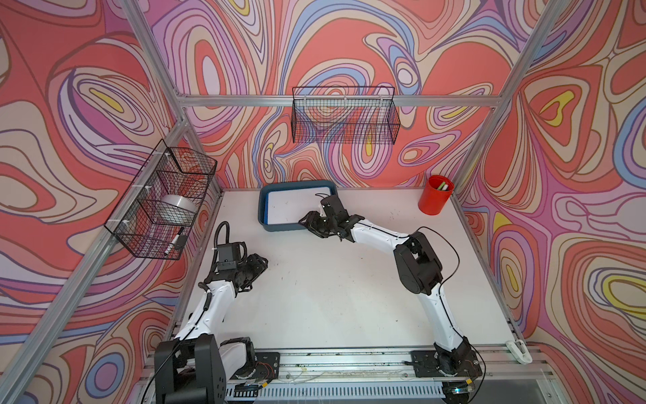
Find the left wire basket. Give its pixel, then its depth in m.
(157, 211), 0.716 m
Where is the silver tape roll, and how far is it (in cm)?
(182, 207), 70.8 cm
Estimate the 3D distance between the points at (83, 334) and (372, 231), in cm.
73.8
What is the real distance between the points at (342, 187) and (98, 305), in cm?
99.0
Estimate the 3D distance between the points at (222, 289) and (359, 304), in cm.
50.3
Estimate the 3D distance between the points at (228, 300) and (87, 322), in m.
0.35
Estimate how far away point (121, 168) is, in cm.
66.9
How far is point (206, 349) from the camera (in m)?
0.41
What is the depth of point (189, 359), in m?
0.44
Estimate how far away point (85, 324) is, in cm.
57.2
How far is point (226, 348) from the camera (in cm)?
61.4
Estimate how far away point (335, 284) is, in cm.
91.3
